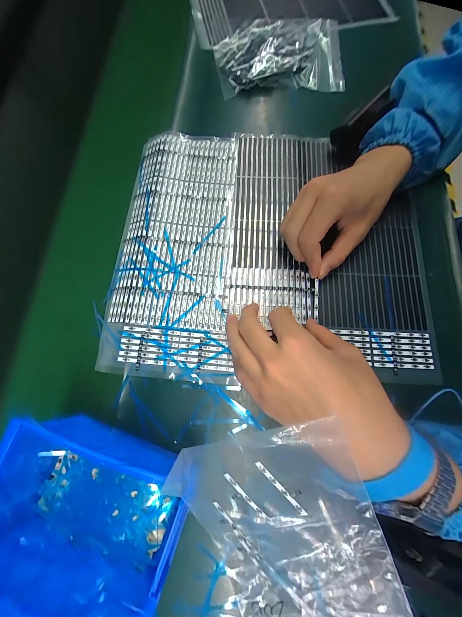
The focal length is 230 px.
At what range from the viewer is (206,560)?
0.676ft

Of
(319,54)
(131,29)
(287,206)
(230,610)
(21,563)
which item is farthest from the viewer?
(131,29)

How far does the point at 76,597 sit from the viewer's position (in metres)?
0.163

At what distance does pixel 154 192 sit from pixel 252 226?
128mm

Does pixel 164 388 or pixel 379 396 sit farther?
pixel 164 388

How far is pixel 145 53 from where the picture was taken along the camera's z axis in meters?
0.458

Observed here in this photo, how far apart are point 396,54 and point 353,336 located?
18.70 inches

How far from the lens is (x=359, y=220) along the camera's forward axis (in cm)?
23.4

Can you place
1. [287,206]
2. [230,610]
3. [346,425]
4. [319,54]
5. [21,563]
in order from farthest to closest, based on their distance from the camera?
[319,54] → [287,206] → [230,610] → [21,563] → [346,425]

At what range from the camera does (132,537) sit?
7.56 inches

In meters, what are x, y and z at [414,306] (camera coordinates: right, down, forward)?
(0.204, -0.002, 0.260)

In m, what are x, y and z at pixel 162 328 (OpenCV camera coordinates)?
(-0.074, 0.022, 0.252)

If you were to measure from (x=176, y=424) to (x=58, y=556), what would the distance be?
0.401ft

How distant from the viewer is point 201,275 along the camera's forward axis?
26.8 centimetres

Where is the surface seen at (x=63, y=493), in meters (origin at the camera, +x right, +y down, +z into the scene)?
(-0.148, 0.163, 0.206)

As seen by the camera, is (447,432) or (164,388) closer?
(447,432)

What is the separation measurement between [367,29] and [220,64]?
25.6 cm

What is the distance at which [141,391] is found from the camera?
0.793 feet

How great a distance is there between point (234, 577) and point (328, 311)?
10.08 inches

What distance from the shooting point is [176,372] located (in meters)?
0.243

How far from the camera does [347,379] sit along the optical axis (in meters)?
0.159

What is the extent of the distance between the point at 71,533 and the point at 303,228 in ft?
1.109
